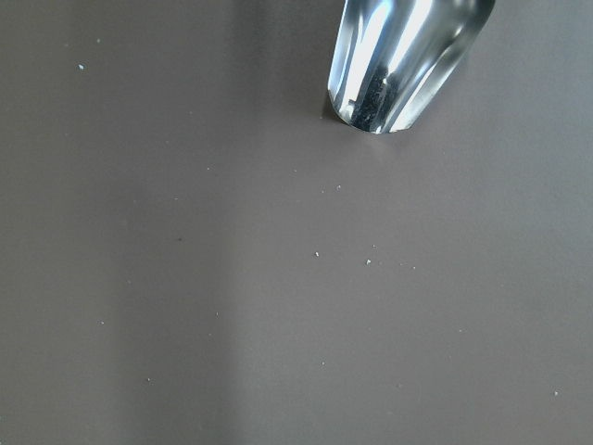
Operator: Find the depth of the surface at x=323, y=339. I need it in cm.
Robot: Approximately 34.0 cm.
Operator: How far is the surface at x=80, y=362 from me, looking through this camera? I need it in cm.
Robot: Approximately 33.6 cm.
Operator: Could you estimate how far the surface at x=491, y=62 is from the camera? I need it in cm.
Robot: Approximately 32.9 cm.
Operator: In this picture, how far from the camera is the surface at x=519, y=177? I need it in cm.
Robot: Approximately 33.6 cm.
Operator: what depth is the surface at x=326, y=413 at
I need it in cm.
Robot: Approximately 34.5 cm.
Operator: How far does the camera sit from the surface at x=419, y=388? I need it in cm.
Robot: Approximately 34.6 cm.
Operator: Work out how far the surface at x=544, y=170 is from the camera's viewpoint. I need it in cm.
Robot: Approximately 33.6 cm.
